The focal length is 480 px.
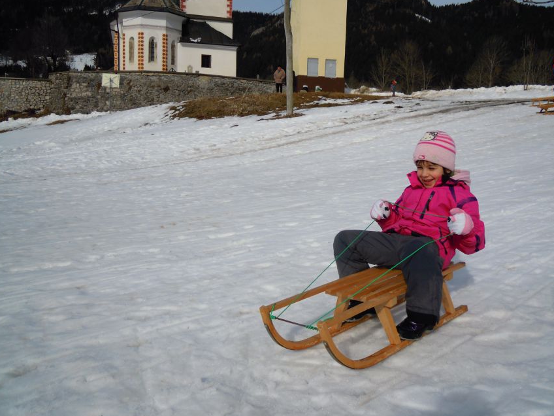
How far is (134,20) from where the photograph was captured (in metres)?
39.2

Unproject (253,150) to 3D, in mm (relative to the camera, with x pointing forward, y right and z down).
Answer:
(14188, -675, -1669)

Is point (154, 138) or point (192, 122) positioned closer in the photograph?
point (154, 138)

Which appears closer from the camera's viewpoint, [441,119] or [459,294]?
[459,294]

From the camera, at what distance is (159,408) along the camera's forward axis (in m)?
2.48

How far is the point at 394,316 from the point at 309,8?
3693 cm

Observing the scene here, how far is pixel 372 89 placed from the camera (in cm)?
4820

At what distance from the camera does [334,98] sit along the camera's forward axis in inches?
933

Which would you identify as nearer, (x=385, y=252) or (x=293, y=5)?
(x=385, y=252)

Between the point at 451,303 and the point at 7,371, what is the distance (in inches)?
115

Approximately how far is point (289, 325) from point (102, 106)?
108 ft

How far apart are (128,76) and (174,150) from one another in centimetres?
2032

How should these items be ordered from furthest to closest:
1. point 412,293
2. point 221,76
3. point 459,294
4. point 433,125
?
point 221,76, point 433,125, point 459,294, point 412,293

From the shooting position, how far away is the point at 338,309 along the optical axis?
118 inches

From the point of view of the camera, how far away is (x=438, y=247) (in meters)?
3.23

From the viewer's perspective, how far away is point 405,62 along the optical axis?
62349 mm

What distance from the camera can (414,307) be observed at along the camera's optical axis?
2960 mm

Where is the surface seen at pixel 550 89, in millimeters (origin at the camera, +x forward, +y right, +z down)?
(28698, 16325, -7038)

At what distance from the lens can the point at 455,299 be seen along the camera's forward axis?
12.7ft

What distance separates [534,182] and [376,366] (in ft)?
19.6

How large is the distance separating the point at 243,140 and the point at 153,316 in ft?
41.5

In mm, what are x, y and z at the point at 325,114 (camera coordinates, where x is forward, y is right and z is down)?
(18942, 1880, -3662)

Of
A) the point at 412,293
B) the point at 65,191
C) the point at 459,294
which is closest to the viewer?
the point at 412,293
